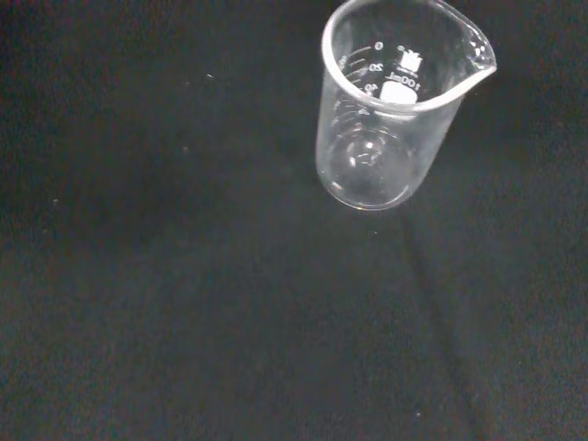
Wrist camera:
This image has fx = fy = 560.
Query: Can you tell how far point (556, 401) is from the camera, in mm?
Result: 216 mm
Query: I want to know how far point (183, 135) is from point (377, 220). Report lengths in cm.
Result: 9.8 cm
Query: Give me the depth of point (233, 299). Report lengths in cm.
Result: 22.8 cm
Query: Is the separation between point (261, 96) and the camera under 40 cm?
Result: yes
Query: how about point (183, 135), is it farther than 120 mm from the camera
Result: yes
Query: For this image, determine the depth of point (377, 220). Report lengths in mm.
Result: 247 mm
